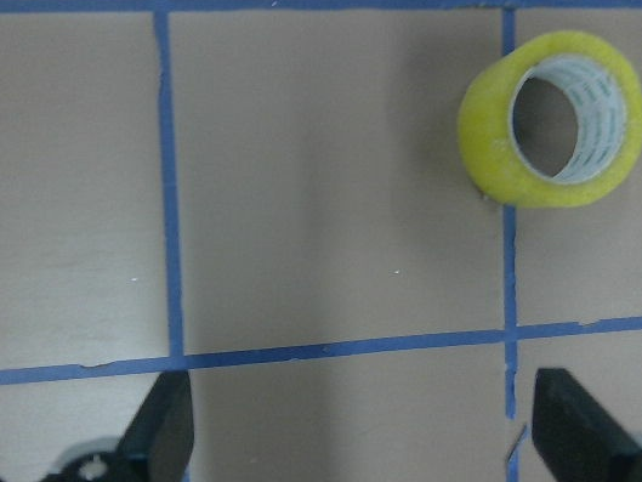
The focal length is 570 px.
Input: Distance the end effector must still advance to come level with the roll located at (x=575, y=61)?
A: 0.343 metres
B: 0.237 metres
Output: B
Input: Relative to where the hand is now, is the roll located at (x=575, y=61) left or right?
A: left
B: right
Output: B
Input: To point directly at the roll located at (x=575, y=61), which way does the arm need to shift in the wrist camera view, upward or downward?
A: down
B: up
Output: B
